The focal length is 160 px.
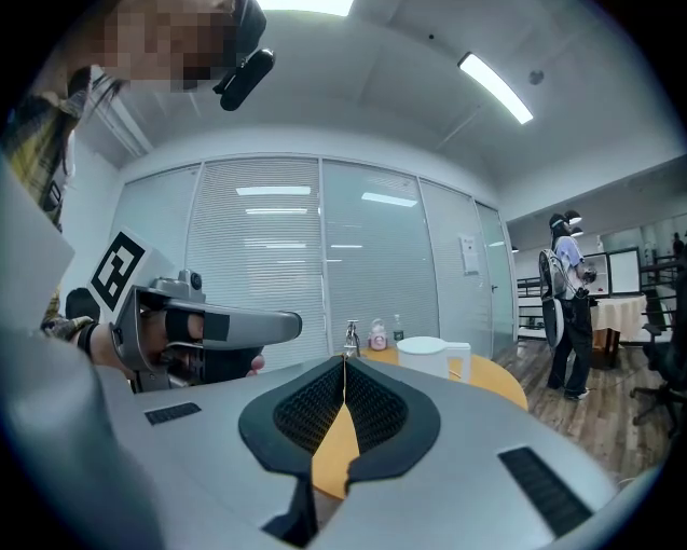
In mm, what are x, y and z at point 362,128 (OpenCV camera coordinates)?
(221, -1715, 1521)

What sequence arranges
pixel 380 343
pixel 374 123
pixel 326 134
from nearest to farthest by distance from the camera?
pixel 380 343, pixel 326 134, pixel 374 123

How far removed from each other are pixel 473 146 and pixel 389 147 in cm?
203.5

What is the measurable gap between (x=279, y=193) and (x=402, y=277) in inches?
49.49

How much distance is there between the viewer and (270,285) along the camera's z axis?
110.2 centimetres

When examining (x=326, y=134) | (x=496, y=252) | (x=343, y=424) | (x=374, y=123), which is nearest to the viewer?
(x=343, y=424)

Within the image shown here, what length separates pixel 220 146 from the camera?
3.602 ft

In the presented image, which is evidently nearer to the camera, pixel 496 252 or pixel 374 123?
pixel 374 123

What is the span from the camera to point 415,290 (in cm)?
140.5

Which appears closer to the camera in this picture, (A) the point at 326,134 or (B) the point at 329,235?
(B) the point at 329,235

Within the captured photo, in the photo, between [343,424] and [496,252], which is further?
[496,252]

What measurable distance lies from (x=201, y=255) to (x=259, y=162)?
0.921 m

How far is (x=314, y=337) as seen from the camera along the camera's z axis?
1.136 m

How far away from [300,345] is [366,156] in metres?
1.859

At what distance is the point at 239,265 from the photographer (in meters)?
1.059

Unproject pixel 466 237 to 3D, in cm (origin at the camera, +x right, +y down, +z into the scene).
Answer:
(151.4, -46.0, 169.7)

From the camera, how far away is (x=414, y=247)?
145.7cm

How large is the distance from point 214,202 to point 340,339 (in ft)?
4.848

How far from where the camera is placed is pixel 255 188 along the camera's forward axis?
1.144m

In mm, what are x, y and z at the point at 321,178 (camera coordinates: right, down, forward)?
(-190, -840, 1290)

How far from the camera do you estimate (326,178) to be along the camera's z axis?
1311 millimetres

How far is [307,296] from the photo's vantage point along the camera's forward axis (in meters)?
1.162

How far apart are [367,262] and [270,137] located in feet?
5.064
